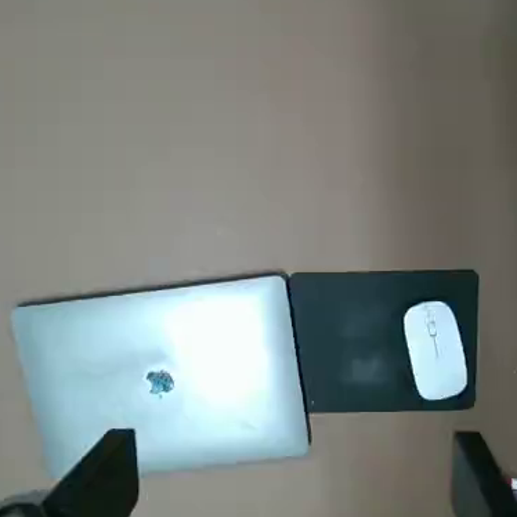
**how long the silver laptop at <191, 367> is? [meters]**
0.304 m.

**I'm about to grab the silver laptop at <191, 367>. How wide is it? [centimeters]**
20.9 cm.

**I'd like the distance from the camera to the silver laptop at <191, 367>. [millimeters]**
593 mm.

